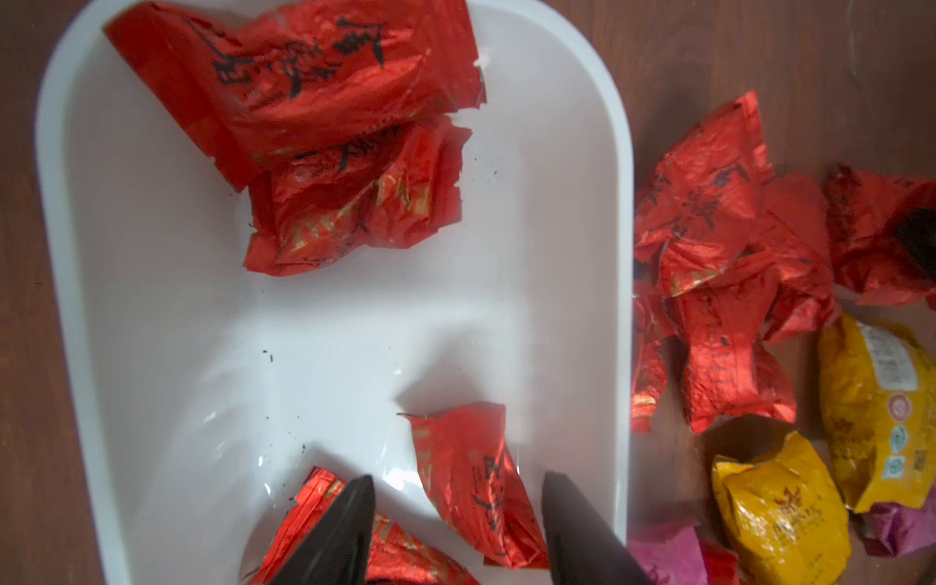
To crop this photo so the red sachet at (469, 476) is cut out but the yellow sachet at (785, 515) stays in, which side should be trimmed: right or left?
left
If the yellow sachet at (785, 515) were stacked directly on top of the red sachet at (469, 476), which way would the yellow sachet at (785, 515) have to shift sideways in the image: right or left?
left
